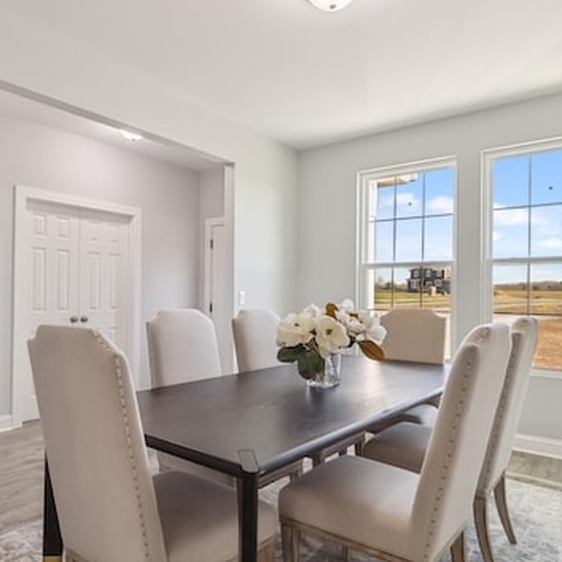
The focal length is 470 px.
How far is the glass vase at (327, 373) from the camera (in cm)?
205.5
